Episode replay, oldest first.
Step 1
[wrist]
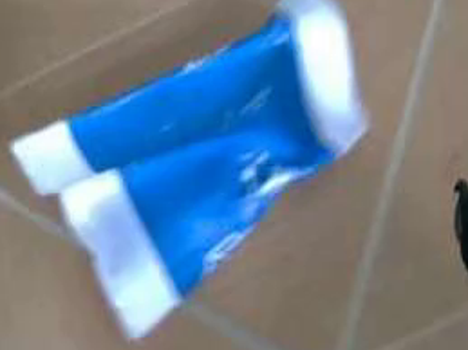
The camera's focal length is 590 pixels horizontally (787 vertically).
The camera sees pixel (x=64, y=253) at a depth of 10.4 in.
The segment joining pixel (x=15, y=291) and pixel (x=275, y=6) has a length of 6.4 in.
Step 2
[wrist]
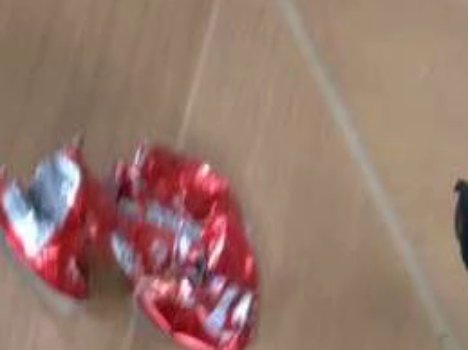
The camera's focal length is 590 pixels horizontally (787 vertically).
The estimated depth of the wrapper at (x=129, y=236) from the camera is 9.3 in.
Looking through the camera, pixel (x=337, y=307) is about 10.4 in away.
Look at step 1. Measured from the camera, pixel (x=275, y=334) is 10.1 in away.
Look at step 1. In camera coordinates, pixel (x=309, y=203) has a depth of 10.7 in.
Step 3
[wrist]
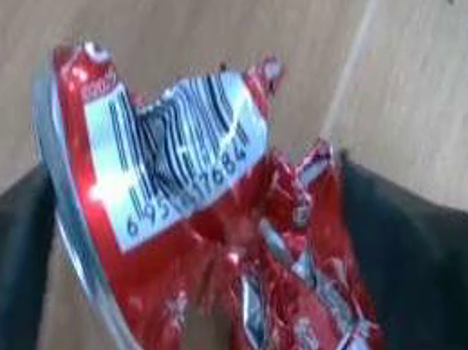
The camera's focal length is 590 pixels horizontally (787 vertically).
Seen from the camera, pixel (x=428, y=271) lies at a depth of 4.2 in.
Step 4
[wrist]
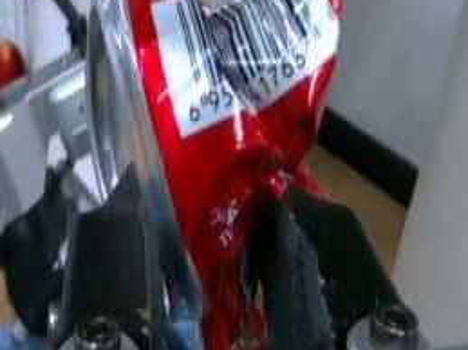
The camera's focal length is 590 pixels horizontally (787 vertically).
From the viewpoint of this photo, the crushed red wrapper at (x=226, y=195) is 5.0 in away.
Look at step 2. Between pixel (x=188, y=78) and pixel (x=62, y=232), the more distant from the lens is pixel (x=188, y=78).
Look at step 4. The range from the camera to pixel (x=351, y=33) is 45.2 in.
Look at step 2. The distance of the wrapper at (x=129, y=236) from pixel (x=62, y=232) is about 1.1 in.
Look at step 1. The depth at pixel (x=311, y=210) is 10.6 in.
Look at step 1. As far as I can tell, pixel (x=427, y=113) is 11.1 in from the camera.
